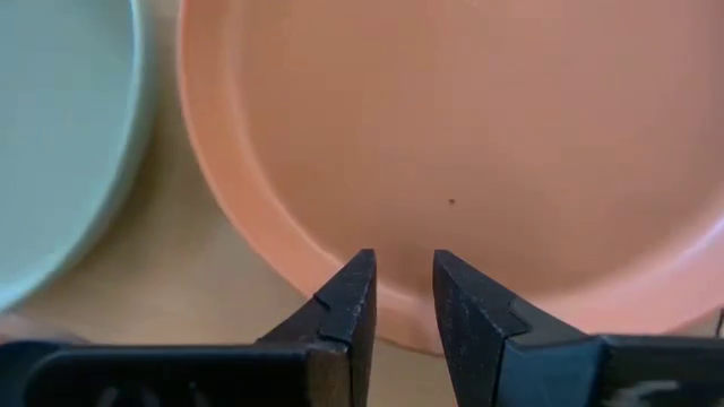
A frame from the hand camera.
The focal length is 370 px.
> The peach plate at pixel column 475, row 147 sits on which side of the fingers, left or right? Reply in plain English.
The peach plate at pixel column 475, row 147 is positioned to the gripper's right.
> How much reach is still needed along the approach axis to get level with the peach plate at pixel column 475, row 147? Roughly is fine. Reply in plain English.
For the fingertips to be even with the peach plate at pixel column 475, row 147, the arm must advance 3 cm.
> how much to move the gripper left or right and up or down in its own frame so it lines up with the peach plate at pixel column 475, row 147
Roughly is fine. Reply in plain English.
To center the peach plate at pixel column 475, row 147 on the tool axis, the gripper moves 3 cm right and 3 cm up.
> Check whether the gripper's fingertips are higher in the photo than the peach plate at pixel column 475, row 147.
No.
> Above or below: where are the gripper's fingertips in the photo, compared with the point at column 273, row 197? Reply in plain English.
In the photo, the gripper's fingertips are below the point at column 273, row 197.
